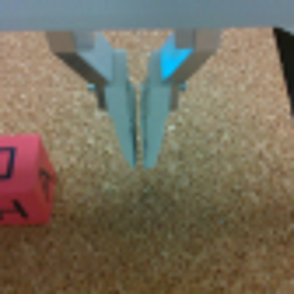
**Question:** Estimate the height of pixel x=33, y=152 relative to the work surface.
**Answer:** 1.4 in

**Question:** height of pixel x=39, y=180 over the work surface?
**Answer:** 1.1 in

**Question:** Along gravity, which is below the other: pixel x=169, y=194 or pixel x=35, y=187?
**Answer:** pixel x=169, y=194

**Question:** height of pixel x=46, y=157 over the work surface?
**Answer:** 0.8 in

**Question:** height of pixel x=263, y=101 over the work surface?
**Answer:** 0.0 in

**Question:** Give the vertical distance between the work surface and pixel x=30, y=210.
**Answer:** 0.6 in

